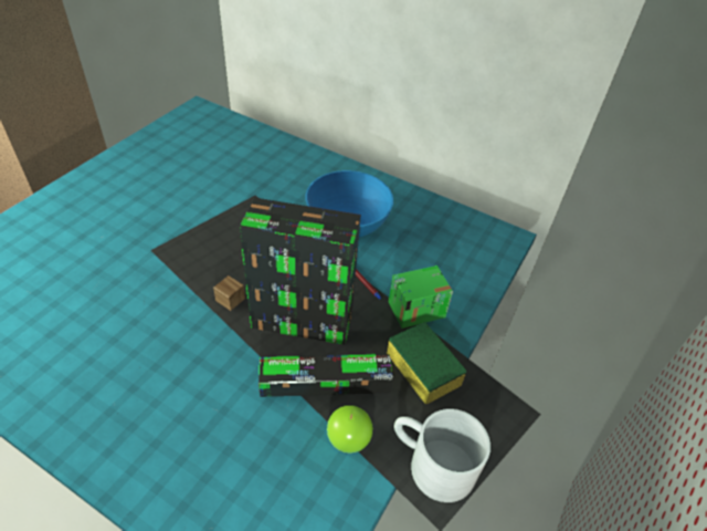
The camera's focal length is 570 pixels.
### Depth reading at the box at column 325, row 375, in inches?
31.6 in

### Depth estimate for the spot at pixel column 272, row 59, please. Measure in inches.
53.0 in

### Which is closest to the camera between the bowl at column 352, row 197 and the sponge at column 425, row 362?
the sponge

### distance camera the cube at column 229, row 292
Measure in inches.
35.5 in

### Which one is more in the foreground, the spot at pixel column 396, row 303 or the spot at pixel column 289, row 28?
the spot at pixel column 396, row 303

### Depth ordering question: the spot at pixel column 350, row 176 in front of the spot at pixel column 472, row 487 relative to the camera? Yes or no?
no

